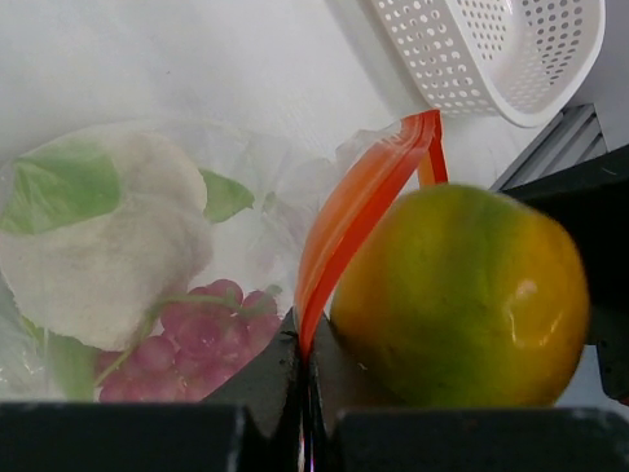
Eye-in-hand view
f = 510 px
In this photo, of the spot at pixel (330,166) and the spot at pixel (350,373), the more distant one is the spot at pixel (330,166).
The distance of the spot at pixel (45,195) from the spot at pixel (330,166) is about twenty-one centimetres.
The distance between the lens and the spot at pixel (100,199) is twenty-nine centimetres.
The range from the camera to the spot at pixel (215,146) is thirty-five centimetres.
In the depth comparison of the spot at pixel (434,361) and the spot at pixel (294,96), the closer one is the spot at pixel (434,361).
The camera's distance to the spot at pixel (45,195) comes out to twenty-eight centimetres.
